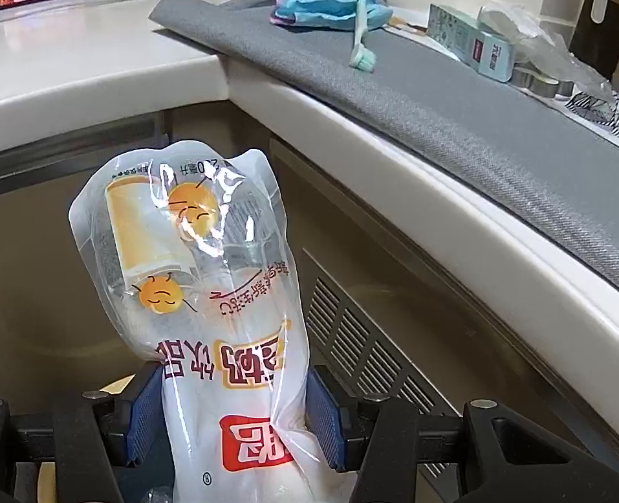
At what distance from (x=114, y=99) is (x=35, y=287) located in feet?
0.611

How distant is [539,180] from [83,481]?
0.801 feet

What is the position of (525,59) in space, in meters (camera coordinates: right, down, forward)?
(0.199, -0.170, 0.381)

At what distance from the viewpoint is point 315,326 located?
0.425 m

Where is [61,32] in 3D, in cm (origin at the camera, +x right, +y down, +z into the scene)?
(-24.2, -22.5, 40.6)

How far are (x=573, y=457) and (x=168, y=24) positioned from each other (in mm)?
428

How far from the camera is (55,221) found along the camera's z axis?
0.362 m

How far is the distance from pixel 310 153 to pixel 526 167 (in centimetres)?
14.1

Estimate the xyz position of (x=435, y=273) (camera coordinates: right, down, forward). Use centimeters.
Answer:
(7.6, 1.3, 28.6)

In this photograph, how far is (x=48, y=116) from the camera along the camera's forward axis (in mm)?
299

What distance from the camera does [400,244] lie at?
30.5cm

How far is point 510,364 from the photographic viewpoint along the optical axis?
0.840 feet

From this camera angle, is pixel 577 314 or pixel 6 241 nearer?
pixel 577 314

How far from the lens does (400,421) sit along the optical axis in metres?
0.089

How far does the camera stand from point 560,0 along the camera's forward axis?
570mm

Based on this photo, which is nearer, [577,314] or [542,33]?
[577,314]

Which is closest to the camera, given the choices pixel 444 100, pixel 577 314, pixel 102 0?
pixel 577 314

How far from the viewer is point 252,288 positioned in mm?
155

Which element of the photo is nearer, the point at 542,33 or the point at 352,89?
the point at 352,89

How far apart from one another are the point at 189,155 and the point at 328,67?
15.6 cm

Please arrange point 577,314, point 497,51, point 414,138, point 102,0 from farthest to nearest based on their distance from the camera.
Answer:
1. point 102,0
2. point 497,51
3. point 414,138
4. point 577,314

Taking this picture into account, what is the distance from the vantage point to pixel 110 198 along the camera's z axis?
16.5 cm

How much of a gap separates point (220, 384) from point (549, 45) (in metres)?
0.398
